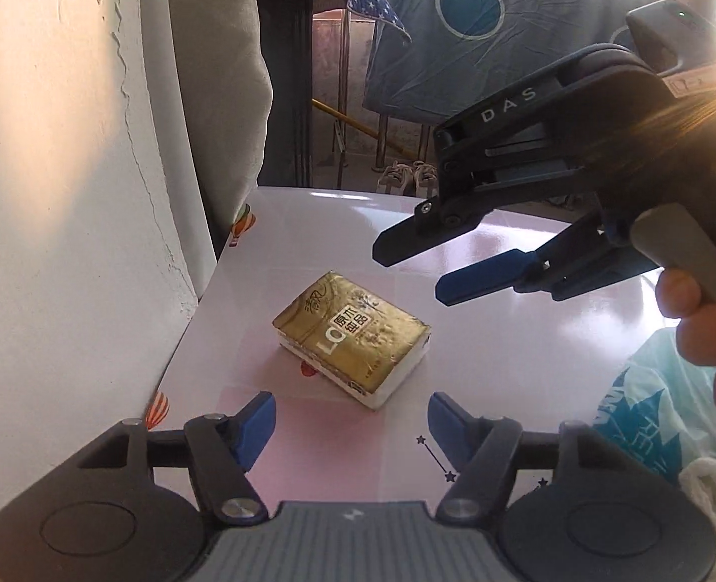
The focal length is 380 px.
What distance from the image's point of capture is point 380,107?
1.168 metres

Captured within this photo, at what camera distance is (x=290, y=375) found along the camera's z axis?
0.219m

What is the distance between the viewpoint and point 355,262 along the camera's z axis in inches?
11.49

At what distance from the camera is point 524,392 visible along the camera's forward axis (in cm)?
21.1

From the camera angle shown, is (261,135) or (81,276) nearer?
(81,276)

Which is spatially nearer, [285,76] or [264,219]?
[264,219]

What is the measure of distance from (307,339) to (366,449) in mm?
70

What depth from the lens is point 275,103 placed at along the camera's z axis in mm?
486

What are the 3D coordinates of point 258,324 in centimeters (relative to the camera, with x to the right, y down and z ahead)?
(-6.7, 2.2, 24.7)

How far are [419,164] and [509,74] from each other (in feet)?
1.489

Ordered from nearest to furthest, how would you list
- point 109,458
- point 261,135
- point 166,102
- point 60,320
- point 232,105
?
point 109,458, point 60,320, point 166,102, point 232,105, point 261,135

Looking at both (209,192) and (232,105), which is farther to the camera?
(209,192)

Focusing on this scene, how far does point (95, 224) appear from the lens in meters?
0.142

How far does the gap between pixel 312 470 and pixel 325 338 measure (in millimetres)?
74

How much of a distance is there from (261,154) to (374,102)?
39.66 inches

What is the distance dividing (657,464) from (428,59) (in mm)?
1219

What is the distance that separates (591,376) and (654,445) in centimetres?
10.4

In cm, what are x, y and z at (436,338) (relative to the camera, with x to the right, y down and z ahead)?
(5.2, 3.1, 24.0)

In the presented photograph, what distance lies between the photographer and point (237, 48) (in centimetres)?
21.9

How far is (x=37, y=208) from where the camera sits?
10.5cm

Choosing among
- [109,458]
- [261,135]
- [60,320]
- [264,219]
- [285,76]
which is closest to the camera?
[109,458]

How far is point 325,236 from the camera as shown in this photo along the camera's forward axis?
0.315 metres

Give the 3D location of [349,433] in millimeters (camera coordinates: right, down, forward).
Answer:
(-5, 76, 192)
